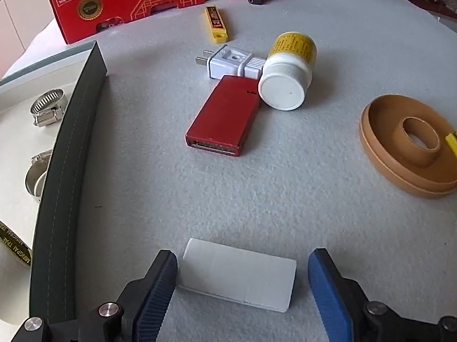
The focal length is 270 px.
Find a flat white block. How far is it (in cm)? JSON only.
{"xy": [237, 281], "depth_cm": 11.0}
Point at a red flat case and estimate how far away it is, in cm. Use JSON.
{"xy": [224, 117], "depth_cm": 16.4}
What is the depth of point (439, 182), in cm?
14.0
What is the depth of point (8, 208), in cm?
13.3
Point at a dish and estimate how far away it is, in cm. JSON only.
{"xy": [410, 146], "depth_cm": 14.5}
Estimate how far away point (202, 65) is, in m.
0.216
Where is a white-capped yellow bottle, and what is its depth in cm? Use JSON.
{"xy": [288, 72], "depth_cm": 15.6}
